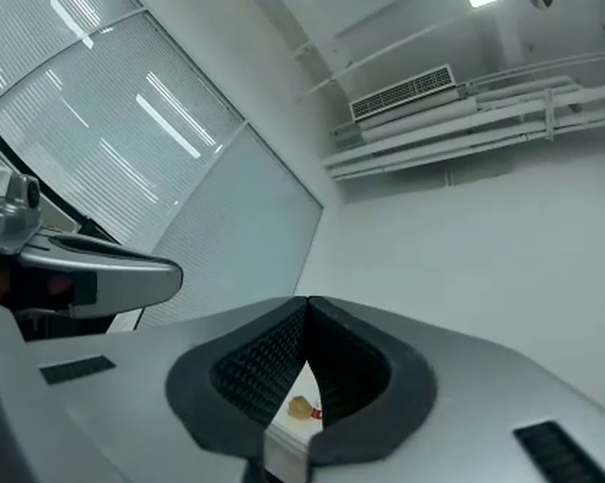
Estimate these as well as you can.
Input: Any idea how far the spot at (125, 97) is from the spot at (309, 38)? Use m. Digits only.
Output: 1.68
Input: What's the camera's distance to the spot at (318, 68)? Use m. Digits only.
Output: 1.87
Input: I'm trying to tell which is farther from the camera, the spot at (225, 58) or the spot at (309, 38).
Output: spot at (309, 38)
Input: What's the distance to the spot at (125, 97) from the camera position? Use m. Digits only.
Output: 0.82
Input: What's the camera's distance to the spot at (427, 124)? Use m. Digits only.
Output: 1.42
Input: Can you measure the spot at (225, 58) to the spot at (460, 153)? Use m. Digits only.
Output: 2.05
